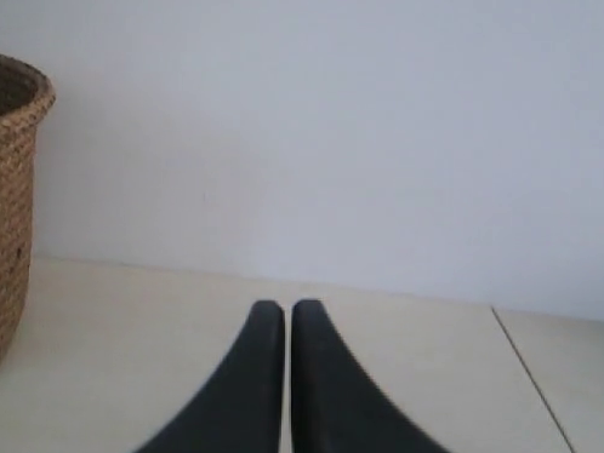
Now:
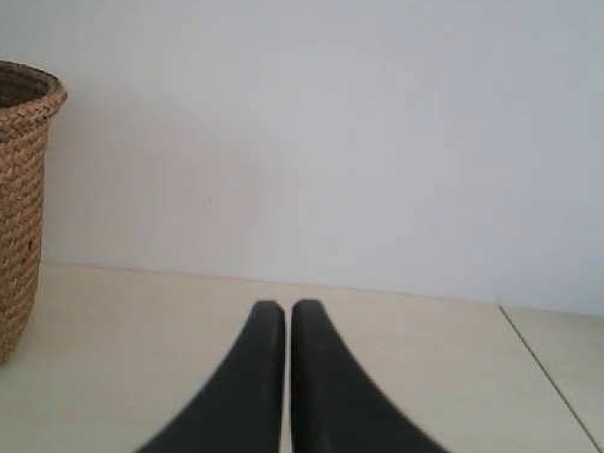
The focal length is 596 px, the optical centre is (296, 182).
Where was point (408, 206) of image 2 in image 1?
[407, 209]
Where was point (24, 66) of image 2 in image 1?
[12, 58]
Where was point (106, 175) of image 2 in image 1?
[98, 170]
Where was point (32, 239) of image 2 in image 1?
[20, 246]
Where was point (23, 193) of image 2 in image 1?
[11, 202]
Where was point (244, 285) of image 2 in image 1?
[235, 281]
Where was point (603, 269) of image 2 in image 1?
[600, 274]
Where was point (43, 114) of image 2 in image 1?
[29, 123]
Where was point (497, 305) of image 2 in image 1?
[491, 308]
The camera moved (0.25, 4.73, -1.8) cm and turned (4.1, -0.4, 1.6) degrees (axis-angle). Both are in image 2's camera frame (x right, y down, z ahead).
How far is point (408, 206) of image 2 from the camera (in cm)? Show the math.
In image 1: (407, 209)
Lens distortion: small
With the camera's turn undone = (407, 209) rotated by (-4.1, 0.4, -1.6) degrees = (413, 249)
Disparity in y = 249 - 206 = 43 px
Pixels from centre = 249 - 182 = 67 px
Depth = (focal length * move down - pixels from centre * move ahead) / disparity = (596 * 4.73 - 67 * (-1.8)) / 43 = (2819.08 - (-120.6)) / 43 = 2939.68 / 43 = 68.4 cm
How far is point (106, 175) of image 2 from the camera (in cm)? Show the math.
In image 1: (98, 170)
Lens distortion: small
With the camera's turn undone = (98, 170) rotated by (-4.1, 0.4, -1.6) degrees = (103, 218)
Disparity in y = 218 - 175 = 43 px
Pixels from centre = 218 - 182 = 36 px
Depth = (focal length * move down - pixels from centre * move ahead) / disparity = (596 * 4.73 - 36 * (-1.8)) / 43 = (2819.08 - (-64.8)) / 43 = 2883.88 / 43 = 67.1 cm
